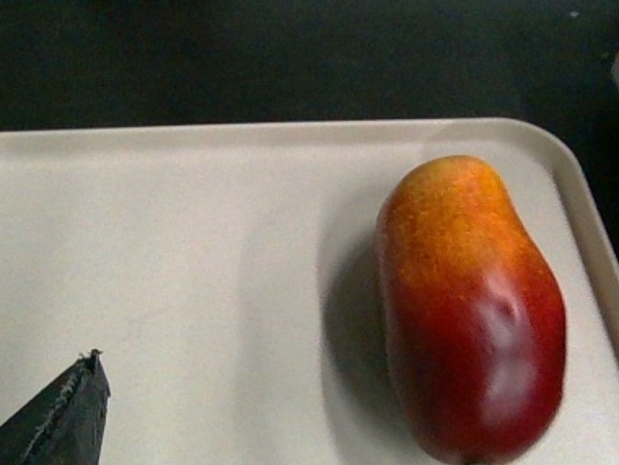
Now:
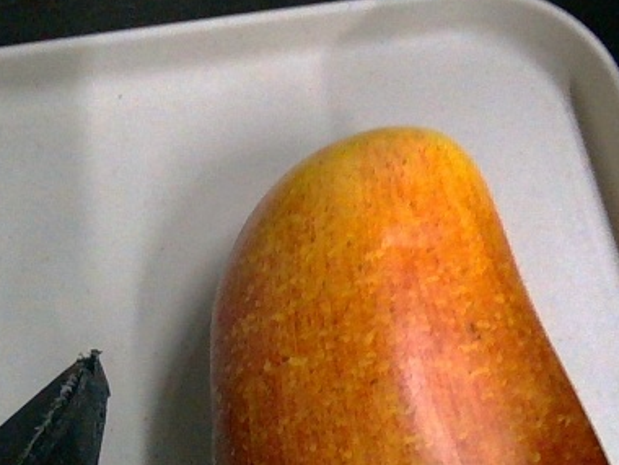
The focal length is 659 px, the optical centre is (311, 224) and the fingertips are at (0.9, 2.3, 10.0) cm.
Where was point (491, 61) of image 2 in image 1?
[511, 156]
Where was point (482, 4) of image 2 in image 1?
[507, 127]
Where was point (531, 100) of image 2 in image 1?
[532, 177]
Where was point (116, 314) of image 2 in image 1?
[308, 252]
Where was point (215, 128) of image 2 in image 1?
[364, 173]
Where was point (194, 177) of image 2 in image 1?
[351, 194]
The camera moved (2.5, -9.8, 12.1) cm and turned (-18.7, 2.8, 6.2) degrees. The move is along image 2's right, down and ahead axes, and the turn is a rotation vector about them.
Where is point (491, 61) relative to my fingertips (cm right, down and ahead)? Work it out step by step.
In image 1: (511, 156)
Lens distortion: small
Without the rotation = (511, 156) rotated by (18.7, -2.8, -6.2) degrees = (472, -97)
Parallax in y = -97 − 61 = -158 px
Pixels from centre = -97 − 224 = -321 px
Depth = (focal length × move down − pixels from centre × move ahead) ÷ parallax = (659 × (-9.8) − (-321) × 12.1) ÷ (-158) = (-6458.2 − (-3884.1)) ÷ (-158) = -2574.1 ÷ (-158) = 16.3 cm
Right of the camera = (x − centre x) × depth ÷ focal length = (491 − 311) × 16.3 ÷ 659 = 4.5 cm
Down from the camera = (y − centre y) × depth ÷ focal length = (61 − 224) × 16.3 ÷ 659 = -4.0 cm
Offset = (right, down, depth) − fingertips = (4.5, -4.0, 16.3) − (0.9, 2.3, 10.0) = (3.6, -6.3, 6.3) cm
Would closing now pinch that exact spot? no
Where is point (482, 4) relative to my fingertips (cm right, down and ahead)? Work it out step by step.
In image 1: (507, 127)
Lens distortion: small
Without the rotation = (507, 127) rotated by (18.7, -2.8, -6.2) degrees = (467, -132)
Parallax in y = -132 − 4 = -136 px
Pixels from centre = -132 − 224 = -356 px
Depth = (focal length × move down − pixels from centre × move ahead) ÷ parallax = (659 × (-9.8) − (-356) × 12.1) ÷ (-136) = (-6458.2 − (-4307.6)) ÷ (-136) = -2150.6 ÷ (-136) = 15.8 cm
Right of the camera = (x − centre x) × depth ÷ focal length = (482 − 311) × 15.8 ÷ 659 = 4.1 cm
Down from the camera = (y − centre y) × depth ÷ focal length = (4 − 224) × 15.8 ÷ 659 = -5.3 cm
Offset = (right, down, depth) − fingertips = (4.1, -5.3, 15.8) − (0.9, 2.3, 10.0) = (3.2, -7.6, 5.8) cm
Would closing now pinch that exact spot? no
